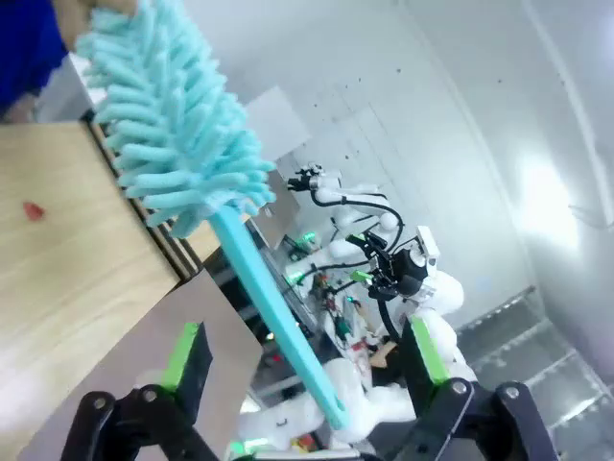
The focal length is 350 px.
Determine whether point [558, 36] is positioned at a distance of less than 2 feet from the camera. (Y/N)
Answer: N.
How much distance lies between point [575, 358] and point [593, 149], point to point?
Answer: Roughly 7.3 feet in a straight line.
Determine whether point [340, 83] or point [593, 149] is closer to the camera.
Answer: I'd say point [593, 149].
